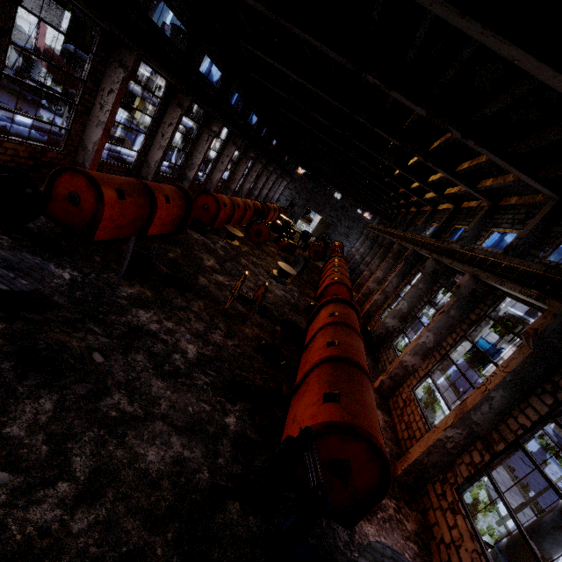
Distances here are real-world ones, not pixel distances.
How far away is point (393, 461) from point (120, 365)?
28.7ft

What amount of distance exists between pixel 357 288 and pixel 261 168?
18.1 m

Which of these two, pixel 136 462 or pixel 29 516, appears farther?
pixel 136 462

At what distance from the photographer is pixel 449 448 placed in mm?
7852

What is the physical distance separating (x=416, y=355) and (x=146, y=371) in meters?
10.5

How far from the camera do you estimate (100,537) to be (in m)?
4.04

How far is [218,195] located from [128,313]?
544 inches

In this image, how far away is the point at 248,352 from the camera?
9.94 meters

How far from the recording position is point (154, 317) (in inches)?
343

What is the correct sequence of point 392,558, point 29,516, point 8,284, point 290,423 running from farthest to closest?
point 290,423 > point 8,284 > point 392,558 > point 29,516

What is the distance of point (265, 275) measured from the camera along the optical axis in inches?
714

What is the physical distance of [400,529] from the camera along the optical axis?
699 cm

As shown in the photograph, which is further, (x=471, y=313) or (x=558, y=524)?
(x=471, y=313)

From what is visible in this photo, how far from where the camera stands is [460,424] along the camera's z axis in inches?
301

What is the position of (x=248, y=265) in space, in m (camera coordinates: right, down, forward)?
(-2.10, -0.98, 17.92)

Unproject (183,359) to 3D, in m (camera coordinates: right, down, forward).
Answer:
(-2.74, 2.20, 7.88)

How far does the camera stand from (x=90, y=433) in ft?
16.7

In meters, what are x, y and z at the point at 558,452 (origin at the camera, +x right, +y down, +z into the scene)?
(21.31, 13.20, 21.61)

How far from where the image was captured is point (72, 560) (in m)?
3.72

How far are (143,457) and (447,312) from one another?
37.1 ft

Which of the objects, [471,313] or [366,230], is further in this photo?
[366,230]

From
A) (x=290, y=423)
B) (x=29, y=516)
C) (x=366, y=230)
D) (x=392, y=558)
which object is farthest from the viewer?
(x=366, y=230)

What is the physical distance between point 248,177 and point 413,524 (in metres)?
33.3
